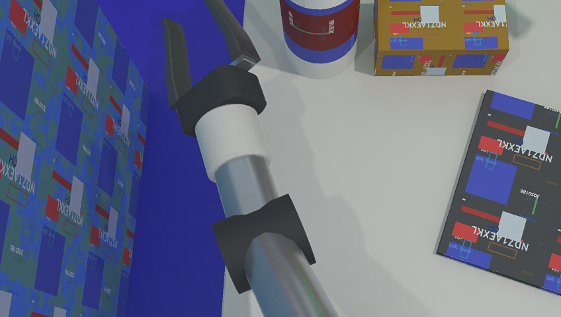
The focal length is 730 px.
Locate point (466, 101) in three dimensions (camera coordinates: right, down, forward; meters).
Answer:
(0.192, -0.059, 0.754)

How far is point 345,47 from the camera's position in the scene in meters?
0.718

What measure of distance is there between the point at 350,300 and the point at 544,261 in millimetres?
186

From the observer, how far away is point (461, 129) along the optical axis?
2.445 feet

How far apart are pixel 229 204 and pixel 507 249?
0.283 metres

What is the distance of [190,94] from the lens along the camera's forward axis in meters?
0.641

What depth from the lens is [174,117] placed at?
1.679m

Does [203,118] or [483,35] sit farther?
[483,35]

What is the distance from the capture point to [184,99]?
0.644m

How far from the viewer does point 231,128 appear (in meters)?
0.607

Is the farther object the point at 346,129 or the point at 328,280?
the point at 346,129

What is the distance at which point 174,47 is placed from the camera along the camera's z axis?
2.294 ft

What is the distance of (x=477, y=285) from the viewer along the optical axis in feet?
2.286

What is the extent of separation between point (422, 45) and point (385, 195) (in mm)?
152

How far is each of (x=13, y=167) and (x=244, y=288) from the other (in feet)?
1.783

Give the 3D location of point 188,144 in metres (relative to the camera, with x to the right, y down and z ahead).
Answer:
(-0.209, -0.032, 1.657)

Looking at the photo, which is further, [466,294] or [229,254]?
[466,294]

